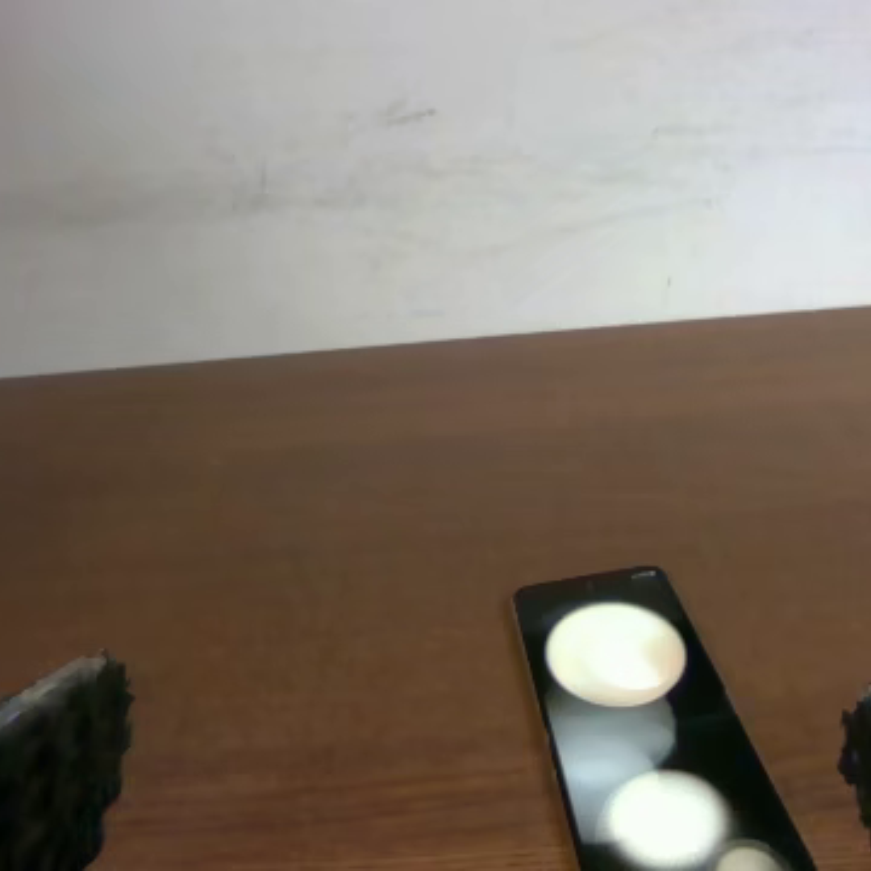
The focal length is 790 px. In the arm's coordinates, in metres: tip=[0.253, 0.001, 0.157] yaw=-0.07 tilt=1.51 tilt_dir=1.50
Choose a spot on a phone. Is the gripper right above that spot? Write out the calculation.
Phone: at (637, 751)
Where the gripper would land: below the image
Error right in the image ≈ 0.033 m
Error up in the image ≈ 0.120 m
Image right, in the arm's axes = (cos(yaw), sin(yaw)) = (cos(-0.07), sin(-0.07)) = (0.998, -0.070)
Image up, in the arm's axes = (-sin(yaw), cos(yaw)) = (0.070, 0.998)
Move = error right · image right + error up · image up = 0.033 · (0.998, -0.070) + 0.120 · (0.070, 0.998) = (0.041, 0.117) m
Target = tip + move = (0.253, 0.001) + (0.041, 0.117) = (0.294, 0.118) m
Length of the move = √(0.041² + 0.117²) = 0.124 m
Lined up (within 0.02 m)? 0.124 ≥ 0.02, so no
